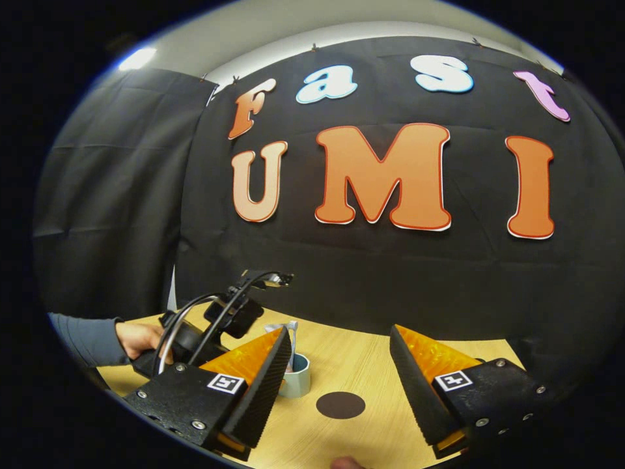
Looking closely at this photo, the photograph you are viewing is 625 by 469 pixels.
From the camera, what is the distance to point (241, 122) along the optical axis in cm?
79.0

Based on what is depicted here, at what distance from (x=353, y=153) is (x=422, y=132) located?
7.84 inches

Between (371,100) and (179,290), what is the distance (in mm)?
1230

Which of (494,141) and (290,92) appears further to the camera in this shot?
(290,92)

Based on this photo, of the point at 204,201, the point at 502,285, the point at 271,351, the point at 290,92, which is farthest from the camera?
the point at 204,201

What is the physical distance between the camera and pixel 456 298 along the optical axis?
423 millimetres

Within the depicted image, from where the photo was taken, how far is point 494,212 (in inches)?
13.50

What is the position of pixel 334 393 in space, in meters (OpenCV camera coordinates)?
(0.031, 0.376, 0.311)

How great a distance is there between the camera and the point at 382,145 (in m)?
0.47

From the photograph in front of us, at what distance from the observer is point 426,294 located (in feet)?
1.53

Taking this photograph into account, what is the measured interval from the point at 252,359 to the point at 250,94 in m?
1.13

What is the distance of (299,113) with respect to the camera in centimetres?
61.6

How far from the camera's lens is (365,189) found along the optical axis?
0.51m

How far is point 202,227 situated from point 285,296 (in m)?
0.53

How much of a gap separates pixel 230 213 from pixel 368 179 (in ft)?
1.93

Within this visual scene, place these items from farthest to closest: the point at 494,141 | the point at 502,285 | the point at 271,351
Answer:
the point at 502,285
the point at 494,141
the point at 271,351

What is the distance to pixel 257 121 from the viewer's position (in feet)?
2.38

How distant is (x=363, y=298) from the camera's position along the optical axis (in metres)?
0.56

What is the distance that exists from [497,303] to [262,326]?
0.73 meters

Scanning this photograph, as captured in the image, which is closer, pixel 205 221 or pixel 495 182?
pixel 495 182

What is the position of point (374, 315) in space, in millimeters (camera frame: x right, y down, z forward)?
(179, 273, 551)

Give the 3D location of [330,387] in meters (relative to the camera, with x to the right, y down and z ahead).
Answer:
(0.025, 0.374, 0.332)

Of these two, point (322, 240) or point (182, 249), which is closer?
point (322, 240)
